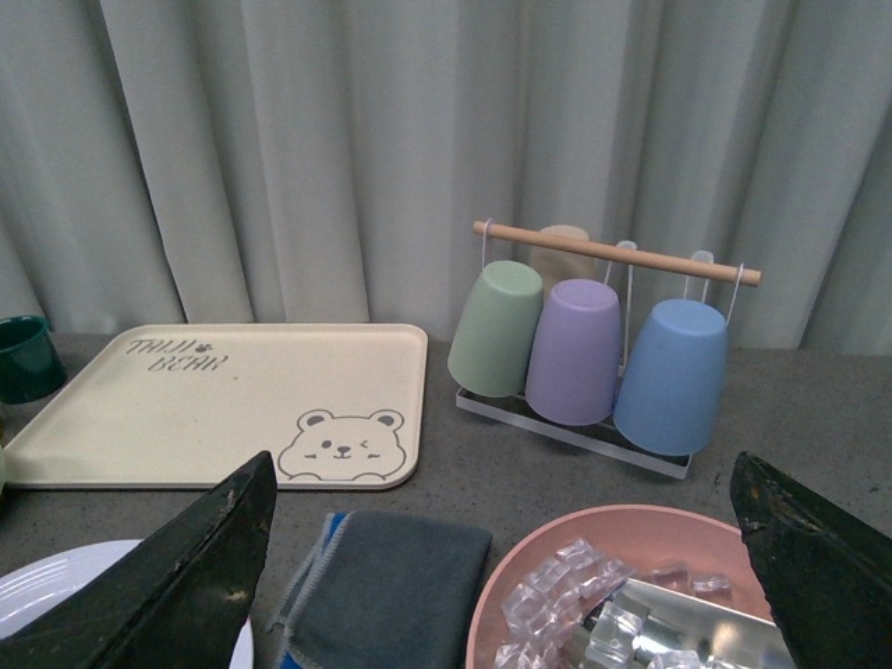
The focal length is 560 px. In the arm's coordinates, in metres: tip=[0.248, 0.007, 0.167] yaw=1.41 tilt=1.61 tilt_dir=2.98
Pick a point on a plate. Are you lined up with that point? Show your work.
Plate: pixel (50, 579)
Spot straight below the gripper: below the image
Gap right in the image ≈ -0.294 m
Gap up in the image ≈ 0.183 m
Image right, in the arm's axes = (cos(yaw), sin(yaw)) = (cos(1.41), sin(1.41)) = (0.160, 0.987)
Image up, in the arm's axes = (-sin(yaw), cos(yaw)) = (-0.987, 0.160)
Move = gap right · image right + gap up · image up = -0.294 · (0.160, 0.987) + 0.183 · (-0.987, 0.160) = (-0.228, -0.261) m
Target = tip + move = (0.248, 0.007) + (-0.228, -0.261) = (0.020, -0.254) m
Length of the move = √((-0.228)² + (-0.261)²) = 0.347 m
Lined up (within 0.02 m)? 0.347 ≥ 0.02, so no
